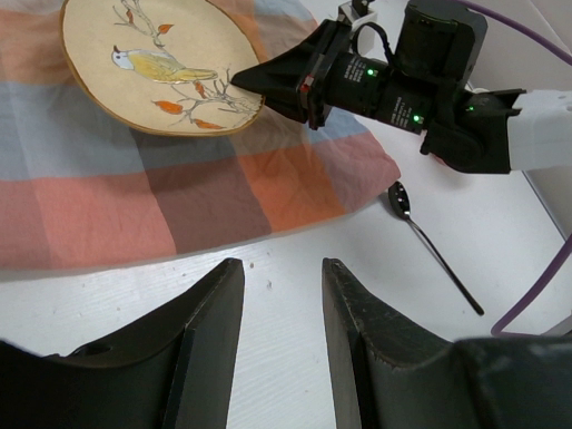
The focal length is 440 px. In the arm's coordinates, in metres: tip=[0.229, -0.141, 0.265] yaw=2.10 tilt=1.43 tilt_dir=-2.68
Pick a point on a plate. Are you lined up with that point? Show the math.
Plate: at (151, 50)
Spot straight below the gripper: (153, 385)
Gap right in the picture ≈ -0.058 m
Gap up in the picture ≈ 0.298 m
Picture right, in the arm's axes = (cos(yaw), sin(yaw)) = (cos(2.10), sin(2.10)) = (-0.505, 0.863)
Picture up, in the arm's axes = (-sin(yaw), cos(yaw)) = (-0.863, -0.505)
Move = gap right × picture right + gap up × picture up = -0.058 × (-0.505, 0.863) + 0.298 × (-0.863, -0.505) = (-0.228, -0.201) m
Target = tip + move = (0.229, -0.141) + (-0.228, -0.201) = (0.001, -0.342) m
Distance to move = √((-0.228)² + (-0.201)²) = 0.304 m
Lined up (within 0.02 m)? 0.304 ≥ 0.02, so no
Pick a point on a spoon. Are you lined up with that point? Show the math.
Spoon: at (398, 198)
Spot straight below the gripper: (153, 385)
Gap right in the picture ≈ 0.273 m
Gap up in the picture ≈ 0.246 m
Picture right, in the arm's axes = (cos(yaw), sin(yaw)) = (cos(2.10), sin(2.10)) = (-0.505, 0.863)
Picture up, in the arm's axes = (-sin(yaw), cos(yaw)) = (-0.863, -0.505)
Move = gap right × picture right + gap up × picture up = 0.273 × (-0.505, 0.863) + 0.246 × (-0.863, -0.505) = (-0.350, 0.111) m
Target = tip + move = (0.229, -0.141) + (-0.350, 0.111) = (-0.121, -0.030) m
Distance to move = √((-0.350)² + 0.111²) = 0.367 m
Lined up (within 0.02 m)? 0.367 ≥ 0.02, so no
